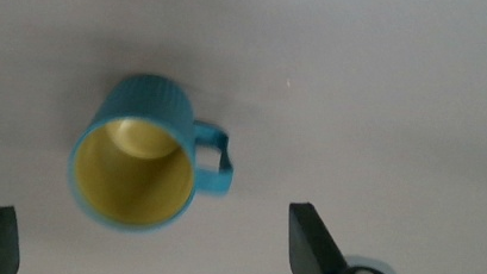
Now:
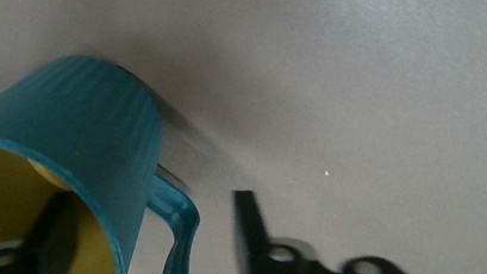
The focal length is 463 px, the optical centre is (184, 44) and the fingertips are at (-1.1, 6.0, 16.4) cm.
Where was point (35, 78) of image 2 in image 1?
[113, 96]
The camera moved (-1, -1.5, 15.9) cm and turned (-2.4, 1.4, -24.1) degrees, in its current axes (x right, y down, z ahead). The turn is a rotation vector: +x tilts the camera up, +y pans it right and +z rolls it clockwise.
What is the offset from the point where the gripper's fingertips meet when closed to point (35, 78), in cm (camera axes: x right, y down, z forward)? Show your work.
Same point in image 1: (113, 96)
Lens distortion: small
With the camera's turn undone = (113, 96) rotated by (2.4, -1.4, 24.1) degrees = (91, 41)
Shift in x = 91 - 35 = 56 px
Pixels from centre = 91 - 184 = -93 px
Depth = (focal length * move right - pixels from centre * move ahead) / shift = (463 * (-1) - (-93) * 15.9) / 56 = (-463 - (-1478.7)) / 56 = 1015.7 / 56 = 18.1 cm
Right of the camera = (x - centre x) * depth / focal length = (35 - 184) * 18.1 / 463 = -5.8 cm
Down from the camera = (y - centre y) * depth / focal length = (78 - 44) * 18.1 / 463 = 1.3 cm
Offset = (right, down, depth) - fingertips = (-5.8, 1.3, 18.1) - (-1.1, 6.0, 16.4) = (-4.7, -4.7, 1.7) cm
Between the fingers? no
